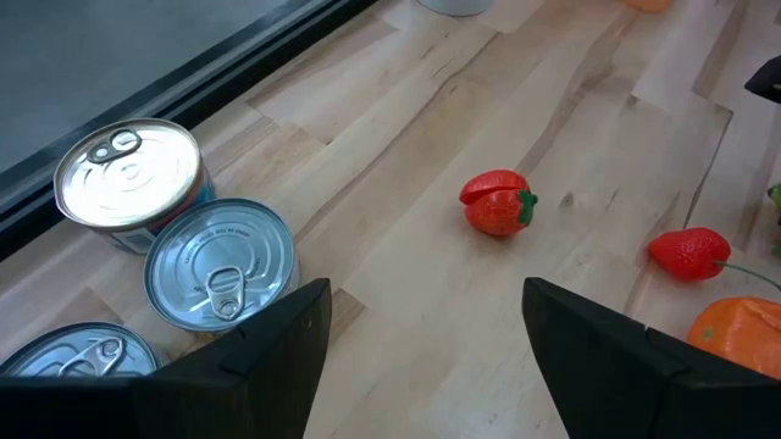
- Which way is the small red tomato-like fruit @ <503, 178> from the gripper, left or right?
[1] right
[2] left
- 1
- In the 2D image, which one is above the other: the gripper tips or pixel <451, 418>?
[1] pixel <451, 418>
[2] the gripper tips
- 2
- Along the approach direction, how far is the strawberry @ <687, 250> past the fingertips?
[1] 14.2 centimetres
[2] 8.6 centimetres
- 1
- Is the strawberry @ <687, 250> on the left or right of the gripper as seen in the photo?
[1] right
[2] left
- 1
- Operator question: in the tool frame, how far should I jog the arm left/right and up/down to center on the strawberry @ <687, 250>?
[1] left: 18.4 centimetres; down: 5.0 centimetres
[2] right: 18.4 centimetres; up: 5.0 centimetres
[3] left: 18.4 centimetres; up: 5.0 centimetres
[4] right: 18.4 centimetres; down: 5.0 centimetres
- 4
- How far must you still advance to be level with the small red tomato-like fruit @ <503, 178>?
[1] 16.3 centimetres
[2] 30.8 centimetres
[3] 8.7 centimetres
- 1
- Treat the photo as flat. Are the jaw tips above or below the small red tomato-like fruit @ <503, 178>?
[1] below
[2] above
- 1
